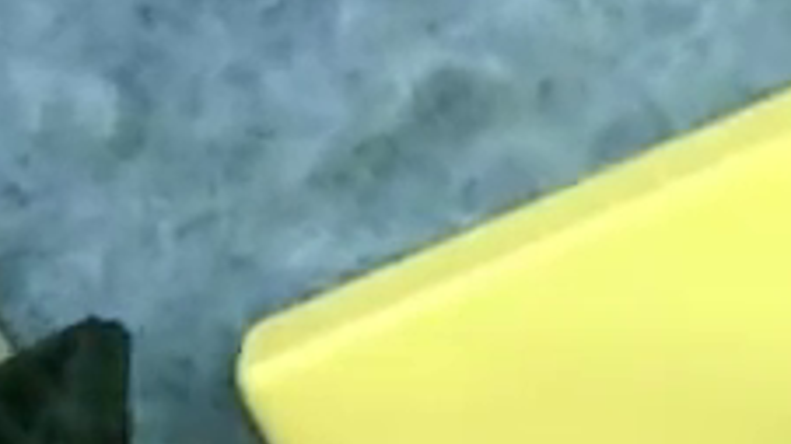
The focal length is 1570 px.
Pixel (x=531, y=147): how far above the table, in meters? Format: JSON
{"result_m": 0.00}
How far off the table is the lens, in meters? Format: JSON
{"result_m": 0.11}
